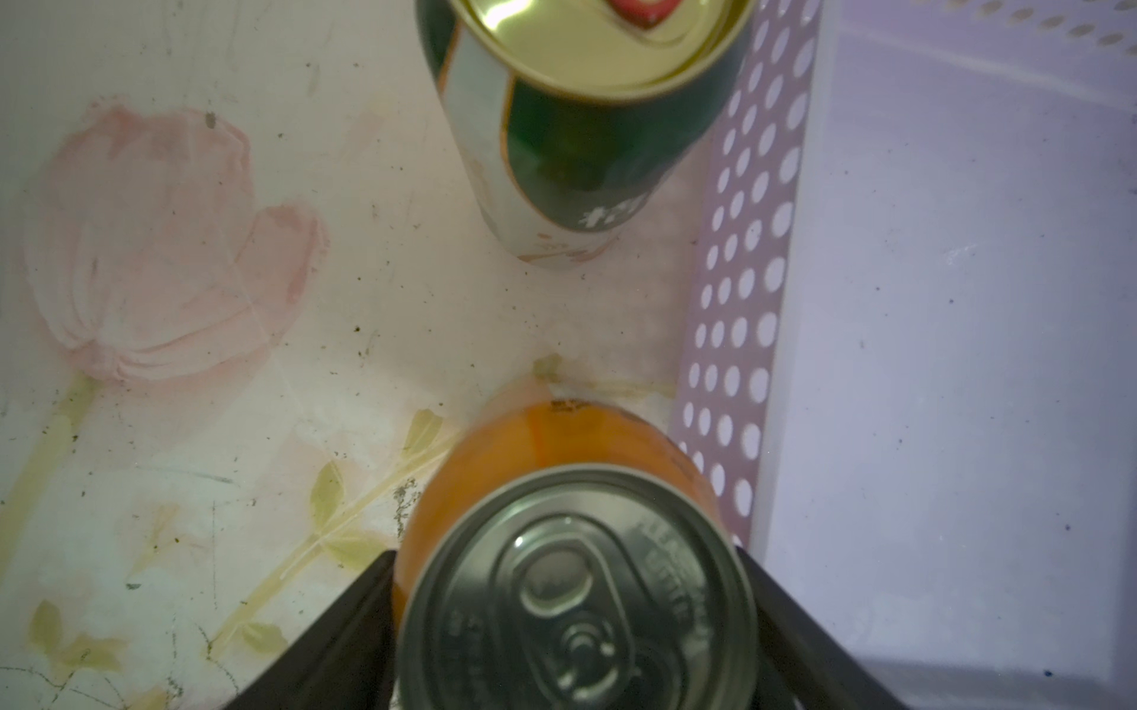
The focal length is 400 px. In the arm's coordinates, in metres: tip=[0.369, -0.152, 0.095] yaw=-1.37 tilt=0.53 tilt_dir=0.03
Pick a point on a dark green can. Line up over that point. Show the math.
Dark green can: at (572, 141)
Spot straight below the gripper: (561, 571)
Offset right in the image ≈ -0.001 m
Offset up in the image ≈ 0.083 m
Image right, in the arm's axes = (cos(yaw), sin(yaw)) = (cos(-1.37), sin(-1.37)) = (0.199, -0.980)
Image up, in the arm's axes = (-sin(yaw), cos(yaw)) = (0.980, 0.199)
Move = offset right × image right + offset up × image up = -0.001 × (0.199, -0.980) + 0.083 × (0.980, 0.199) = (0.081, 0.017) m
New position = tip + move = (0.369, -0.152) + (0.081, 0.017) = (0.450, -0.135) m
Length of the move = √(0.081² + 0.017²) = 0.083 m
Lined up before moving (within 0.02 m)? 0.083 ≥ 0.02, so no
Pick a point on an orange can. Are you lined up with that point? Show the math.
Orange can: at (572, 571)
Spot straight below the gripper: (561, 571)
Offset right in the image ≈ -0.002 m
Offset up in the image ≈ 0.016 m
Image right, in the arm's axes = (cos(yaw), sin(yaw)) = (cos(-1.37), sin(-1.37)) = (0.199, -0.980)
Image up, in the arm's axes = (-sin(yaw), cos(yaw)) = (0.980, 0.199)
Move = offset right × image right + offset up × image up = -0.002 × (0.199, -0.980) + 0.016 × (0.980, 0.199) = (0.015, 0.005) m
New position = tip + move = (0.369, -0.152) + (0.015, 0.005) = (0.384, -0.147) m
Length of the move = √(0.015² + 0.005²) = 0.016 m
Lined up (within 0.02 m)? 0.016 < 0.02, so yes
